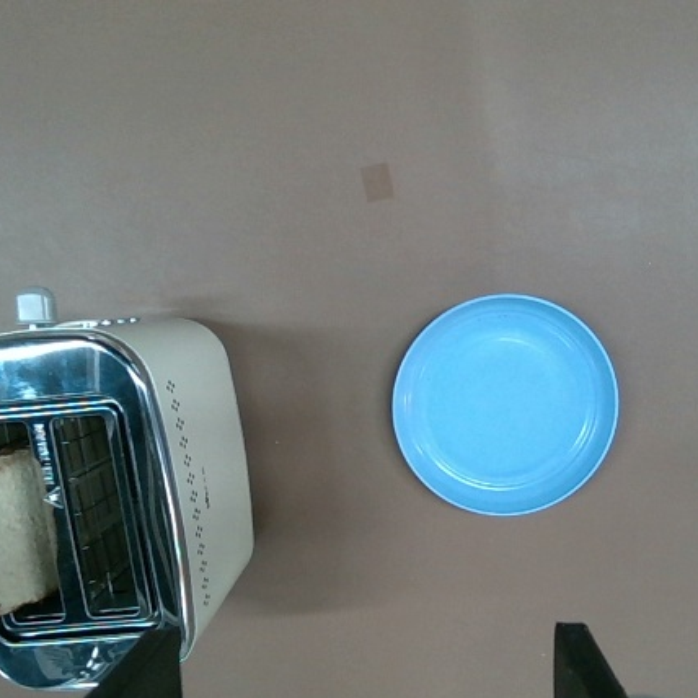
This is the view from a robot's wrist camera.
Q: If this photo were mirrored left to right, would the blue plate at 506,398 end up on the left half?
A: yes
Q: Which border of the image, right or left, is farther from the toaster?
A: right
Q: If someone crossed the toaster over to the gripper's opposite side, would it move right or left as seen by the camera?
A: right
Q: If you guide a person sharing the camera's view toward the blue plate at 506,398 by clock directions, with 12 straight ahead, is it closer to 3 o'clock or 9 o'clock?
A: 3 o'clock
